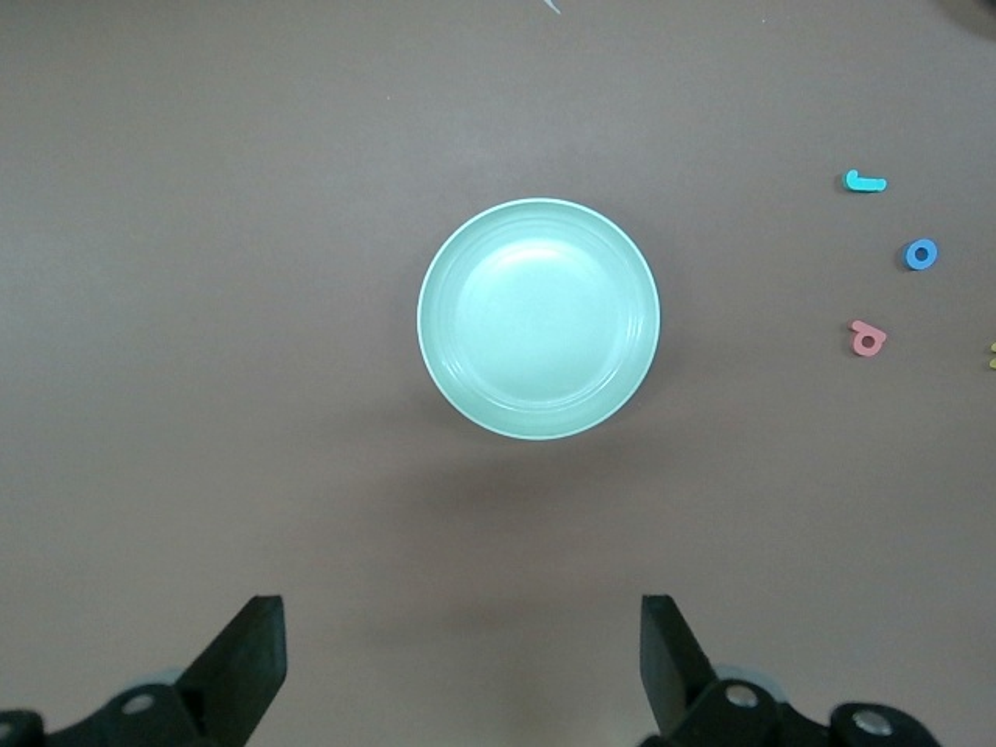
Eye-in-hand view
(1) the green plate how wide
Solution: 7.8 inches
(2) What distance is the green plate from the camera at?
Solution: 20.1 inches
